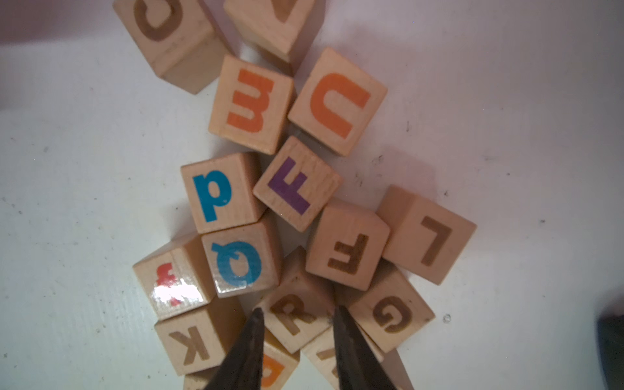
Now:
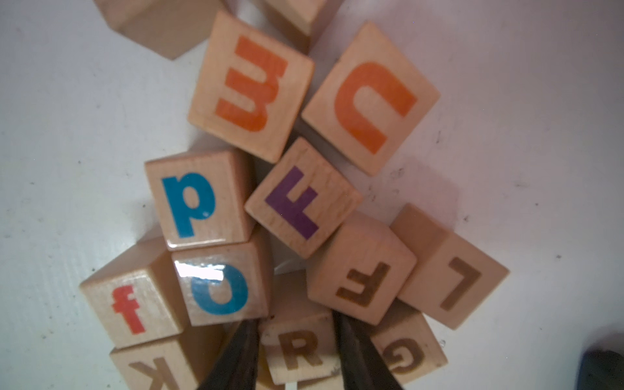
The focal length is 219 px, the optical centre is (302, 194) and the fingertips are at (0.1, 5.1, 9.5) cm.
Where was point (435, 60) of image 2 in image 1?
[393, 67]
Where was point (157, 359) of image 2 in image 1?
[190, 328]
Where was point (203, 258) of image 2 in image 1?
[225, 238]
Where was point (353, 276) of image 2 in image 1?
[339, 248]
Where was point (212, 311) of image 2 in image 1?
[234, 282]
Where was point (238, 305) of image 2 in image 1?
[254, 276]
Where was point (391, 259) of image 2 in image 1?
[368, 231]
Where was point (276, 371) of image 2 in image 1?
[283, 337]
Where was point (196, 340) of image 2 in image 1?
[222, 316]
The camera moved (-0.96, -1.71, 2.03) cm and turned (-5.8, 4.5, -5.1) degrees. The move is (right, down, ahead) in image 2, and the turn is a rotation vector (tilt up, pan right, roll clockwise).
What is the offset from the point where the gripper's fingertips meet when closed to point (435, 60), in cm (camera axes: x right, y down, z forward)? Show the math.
Same point in image 1: (393, 67)
Lens distortion: small
Corrected for the turn = (393, 67) rotated by (5.8, -4.5, 5.1) degrees = (391, 49)
Parallax in x = 391 - 435 = -44 px
Pixels from centre = 391 - 302 = 89 px
Depth = (focal length * move right - pixels from centre * move ahead) / parallax = (219 * (-0.96) - 89 * 2.03) / (-44) = (-210.24 - 180.67) / (-44) = -390.91 / (-44) = 8.9 cm
Right of the camera: about 5.4 cm
Down from the camera: about -5.1 cm
From the fingertips = (right, down, depth) - fingertips = (5.4, -5.1, 8.9) - (0.1, 5.1, 9.5) = (5.3, -10.2, -0.6) cm
Between the fingers? no
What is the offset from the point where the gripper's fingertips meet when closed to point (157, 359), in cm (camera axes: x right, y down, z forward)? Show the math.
Same point in image 1: (190, 328)
Lens distortion: small
Corrected for the turn = (190, 328) rotated by (5.8, -4.5, 5.1) degrees = (163, 294)
Parallax in y = 294 - 359 = -65 px
Pixels from centre = 294 - 194 = 100 px
Depth = (focal length * move down - pixels from centre * move ahead) / parallax = (219 * (-1.71) - 100 * 2.03) / (-65) = (-374.49 - 203) / (-65) = -577.49 / (-65) = 8.9 cm
Right of the camera: about -5.9 cm
Down from the camera: about 6.3 cm
From the fingertips = (right, down, depth) - fingertips = (-5.9, 6.3, 8.9) - (0.1, 5.1, 9.5) = (-6.0, 1.2, -0.6) cm
Between the fingers? no
